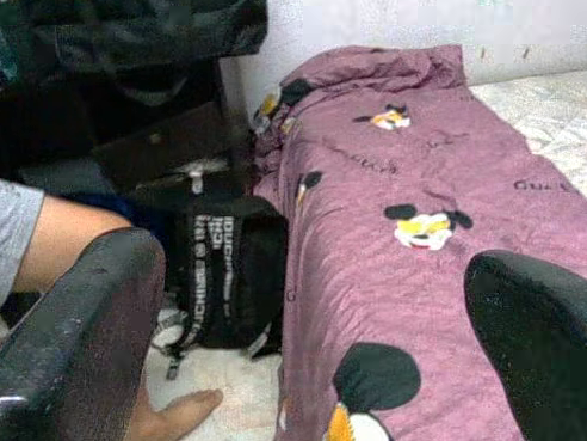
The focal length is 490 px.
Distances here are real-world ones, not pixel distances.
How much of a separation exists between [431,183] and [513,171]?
0.146 meters

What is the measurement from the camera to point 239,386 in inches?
41.96

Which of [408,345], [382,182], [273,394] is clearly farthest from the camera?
[273,394]

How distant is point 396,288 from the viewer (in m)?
0.655

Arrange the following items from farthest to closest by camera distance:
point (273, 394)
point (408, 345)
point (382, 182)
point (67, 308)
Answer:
1. point (273, 394)
2. point (382, 182)
3. point (408, 345)
4. point (67, 308)

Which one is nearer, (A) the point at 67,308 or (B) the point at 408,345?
(A) the point at 67,308

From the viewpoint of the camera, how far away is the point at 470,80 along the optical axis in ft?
4.519

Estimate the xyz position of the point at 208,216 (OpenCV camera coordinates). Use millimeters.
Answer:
(-191, -8, 1082)

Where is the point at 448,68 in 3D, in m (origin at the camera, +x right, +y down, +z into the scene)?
(0.393, -0.385, 1.247)

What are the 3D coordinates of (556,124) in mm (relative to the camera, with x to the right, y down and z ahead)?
(581, -210, 1079)

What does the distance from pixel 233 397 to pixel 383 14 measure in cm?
102.1

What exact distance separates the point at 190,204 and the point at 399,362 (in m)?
0.692

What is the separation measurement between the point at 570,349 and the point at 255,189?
119.0cm

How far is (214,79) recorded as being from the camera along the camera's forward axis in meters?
0.996

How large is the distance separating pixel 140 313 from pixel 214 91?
97.3cm

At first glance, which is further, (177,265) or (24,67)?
(177,265)

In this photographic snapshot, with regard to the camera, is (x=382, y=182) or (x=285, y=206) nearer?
(x=382, y=182)

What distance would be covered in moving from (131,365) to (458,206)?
0.774m

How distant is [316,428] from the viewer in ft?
1.958

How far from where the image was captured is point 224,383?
1.078 m

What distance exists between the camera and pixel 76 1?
866 mm

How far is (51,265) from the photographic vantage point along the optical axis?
712mm

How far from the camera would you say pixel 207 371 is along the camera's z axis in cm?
111.5
